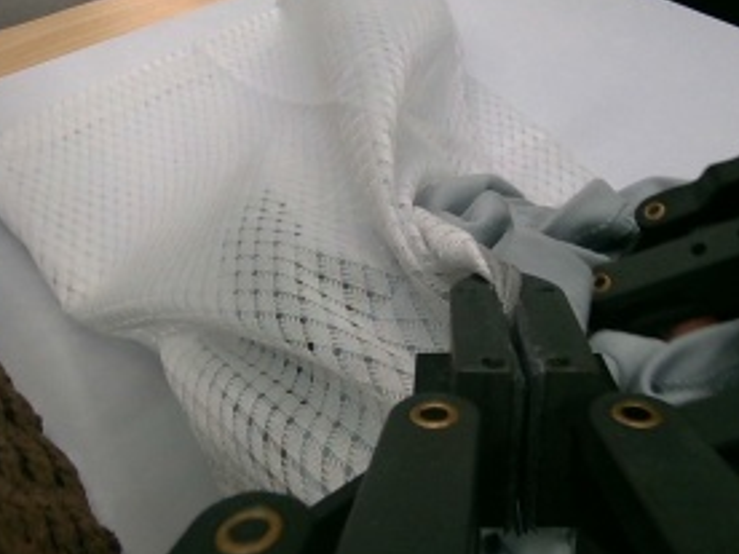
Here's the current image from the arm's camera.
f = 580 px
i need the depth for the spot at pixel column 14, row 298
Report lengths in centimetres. 24.9
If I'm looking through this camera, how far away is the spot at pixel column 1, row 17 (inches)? 59.0
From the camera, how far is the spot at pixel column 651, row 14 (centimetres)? 37.4
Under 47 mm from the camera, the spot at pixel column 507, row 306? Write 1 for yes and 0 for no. 0
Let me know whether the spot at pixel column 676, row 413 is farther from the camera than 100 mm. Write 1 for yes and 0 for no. 0
